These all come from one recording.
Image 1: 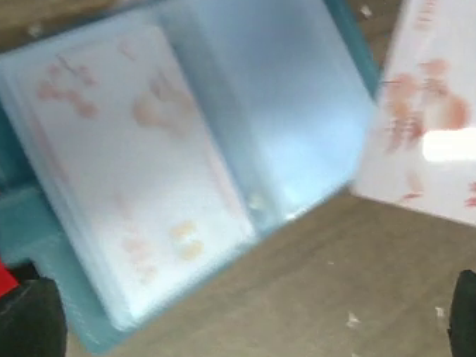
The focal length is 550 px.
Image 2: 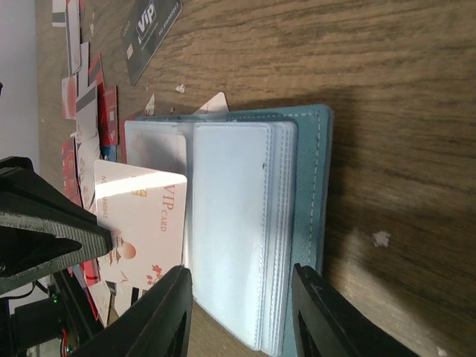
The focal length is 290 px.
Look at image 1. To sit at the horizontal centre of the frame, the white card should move left.
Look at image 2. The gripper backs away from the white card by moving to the right.
